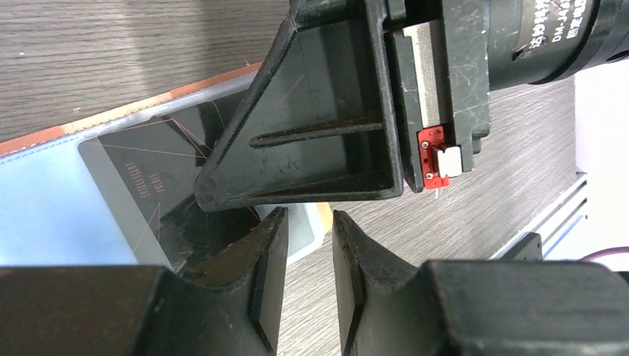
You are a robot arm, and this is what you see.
The black VIP card sits 7 cm from the gripper's fingertips.
